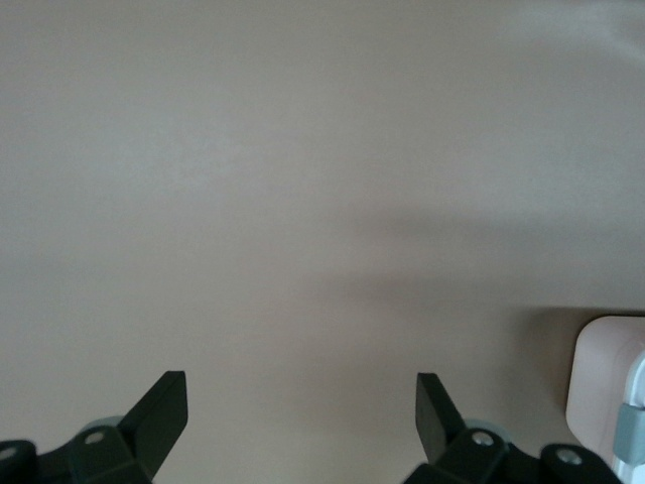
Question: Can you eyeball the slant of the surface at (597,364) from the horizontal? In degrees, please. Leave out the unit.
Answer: 80

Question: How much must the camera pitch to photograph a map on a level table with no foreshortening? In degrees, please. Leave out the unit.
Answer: 7

